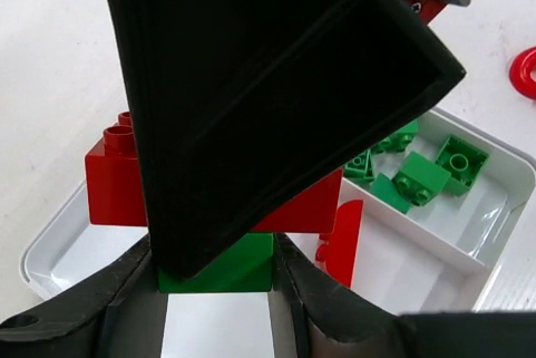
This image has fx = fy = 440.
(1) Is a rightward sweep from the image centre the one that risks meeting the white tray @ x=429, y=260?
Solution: yes
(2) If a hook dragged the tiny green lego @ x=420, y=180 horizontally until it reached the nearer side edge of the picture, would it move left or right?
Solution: right
